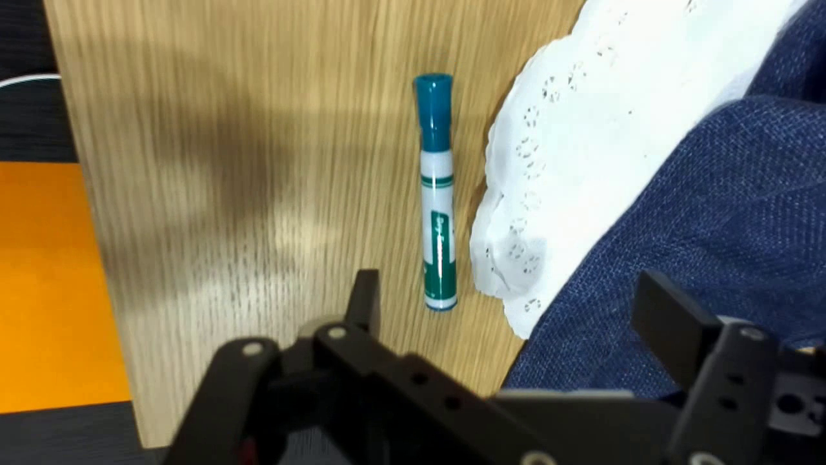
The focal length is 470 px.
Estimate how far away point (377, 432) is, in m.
0.098
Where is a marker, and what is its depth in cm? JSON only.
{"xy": [434, 84], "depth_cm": 20.8}
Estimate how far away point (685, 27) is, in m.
0.249
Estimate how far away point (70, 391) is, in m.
1.050
